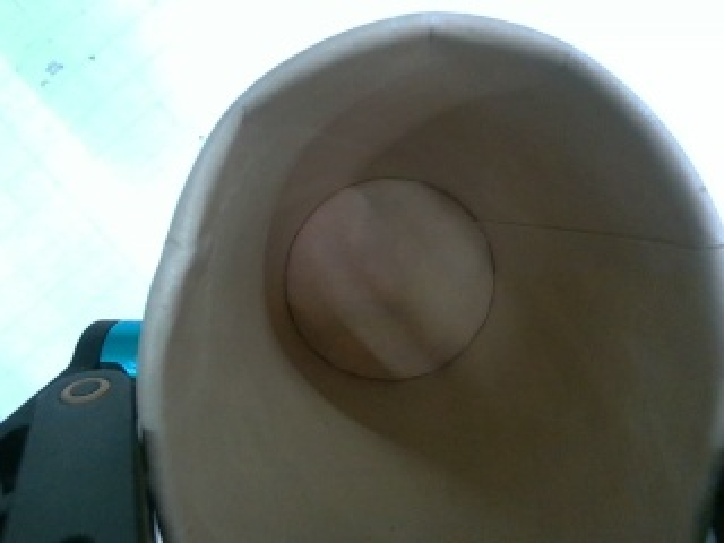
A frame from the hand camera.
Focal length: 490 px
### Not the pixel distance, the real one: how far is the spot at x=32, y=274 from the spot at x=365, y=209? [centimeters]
22.4 centimeters

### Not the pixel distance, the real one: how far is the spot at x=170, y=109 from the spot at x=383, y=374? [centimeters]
19.6 centimeters

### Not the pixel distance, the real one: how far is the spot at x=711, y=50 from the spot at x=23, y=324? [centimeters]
41.5 centimeters

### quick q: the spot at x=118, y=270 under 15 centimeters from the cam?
no

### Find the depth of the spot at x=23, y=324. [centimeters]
26.5 centimeters

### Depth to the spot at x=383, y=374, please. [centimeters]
14.1 centimeters

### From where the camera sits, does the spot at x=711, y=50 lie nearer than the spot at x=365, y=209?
no

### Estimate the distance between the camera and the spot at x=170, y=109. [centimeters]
25.7 centimeters

